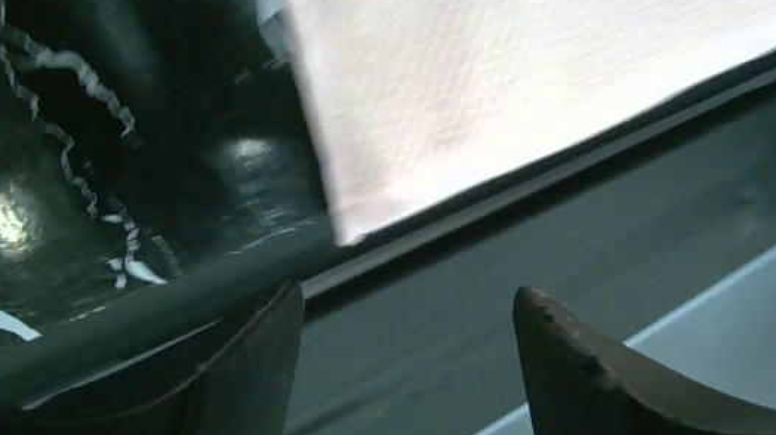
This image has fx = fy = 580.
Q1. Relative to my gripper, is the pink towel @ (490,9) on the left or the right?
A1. Right.

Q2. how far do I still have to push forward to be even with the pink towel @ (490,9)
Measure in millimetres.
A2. 88 mm.

